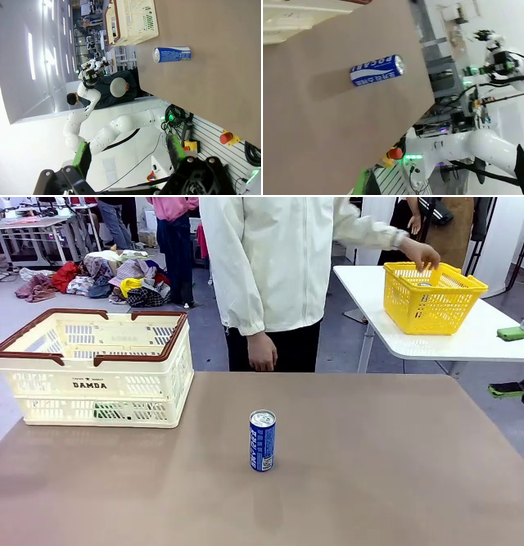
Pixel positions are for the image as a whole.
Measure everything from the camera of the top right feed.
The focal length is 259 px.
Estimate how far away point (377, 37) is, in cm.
79.0
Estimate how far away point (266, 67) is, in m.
0.379
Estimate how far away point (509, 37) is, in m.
3.561
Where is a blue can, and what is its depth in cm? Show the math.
Pixel: (378, 71)
Edges: (374, 60), (380, 80)
Apparent size = √((380 - 374)² + (80 - 60)²) = 21 px
True size ≈ 4.9 cm
Distance from the camera = focal length × true size / apparent size = 259 × 4.9 / 21 = 60.4 cm
